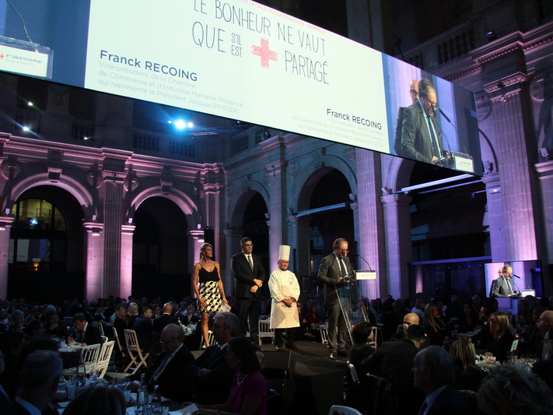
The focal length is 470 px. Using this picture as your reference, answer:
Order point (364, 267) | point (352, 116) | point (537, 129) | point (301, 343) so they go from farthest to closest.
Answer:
1. point (364, 267)
2. point (537, 129)
3. point (301, 343)
4. point (352, 116)

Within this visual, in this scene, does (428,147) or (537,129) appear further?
(537,129)

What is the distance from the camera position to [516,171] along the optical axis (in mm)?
9552

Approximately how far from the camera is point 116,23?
4.60 metres

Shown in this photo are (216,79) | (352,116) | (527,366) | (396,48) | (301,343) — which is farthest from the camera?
(396,48)

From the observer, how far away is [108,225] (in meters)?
16.6

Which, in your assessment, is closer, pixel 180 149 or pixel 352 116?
pixel 352 116

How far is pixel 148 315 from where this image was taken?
8475 millimetres

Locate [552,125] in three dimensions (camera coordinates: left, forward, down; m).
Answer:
(-5.47, 9.43, -1.62)

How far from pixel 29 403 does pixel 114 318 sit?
285 inches

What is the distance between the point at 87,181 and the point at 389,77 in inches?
508

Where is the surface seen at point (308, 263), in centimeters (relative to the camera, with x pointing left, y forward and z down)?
(-101, 1498, 177)

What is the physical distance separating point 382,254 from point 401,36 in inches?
314

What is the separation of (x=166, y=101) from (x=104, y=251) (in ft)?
42.3

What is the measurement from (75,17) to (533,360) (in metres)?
5.32

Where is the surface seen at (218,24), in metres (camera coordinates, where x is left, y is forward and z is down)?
(0.65, 5.31, -2.05)

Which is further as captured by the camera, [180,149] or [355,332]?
[180,149]

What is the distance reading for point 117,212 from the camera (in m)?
16.8

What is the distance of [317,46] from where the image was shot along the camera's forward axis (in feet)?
20.4

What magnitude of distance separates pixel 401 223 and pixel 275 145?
5.56 metres

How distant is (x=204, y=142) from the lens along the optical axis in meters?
19.3

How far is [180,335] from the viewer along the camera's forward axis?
3.93 metres

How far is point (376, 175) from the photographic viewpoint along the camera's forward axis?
12207mm
